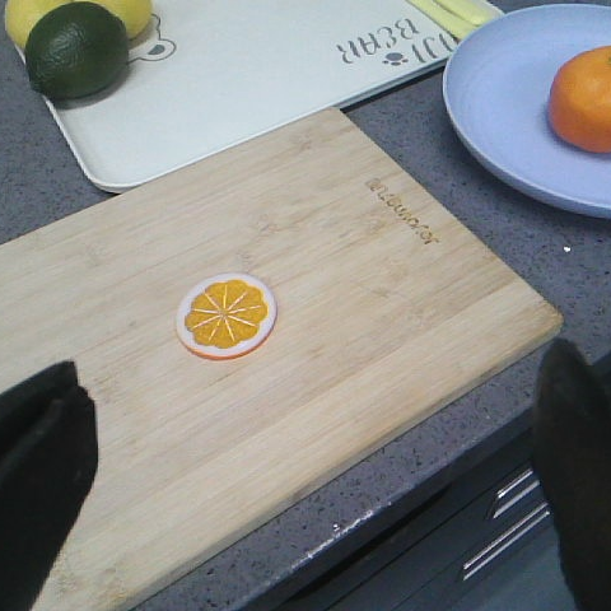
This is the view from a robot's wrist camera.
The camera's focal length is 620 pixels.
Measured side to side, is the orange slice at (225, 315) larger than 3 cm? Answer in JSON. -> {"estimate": true}
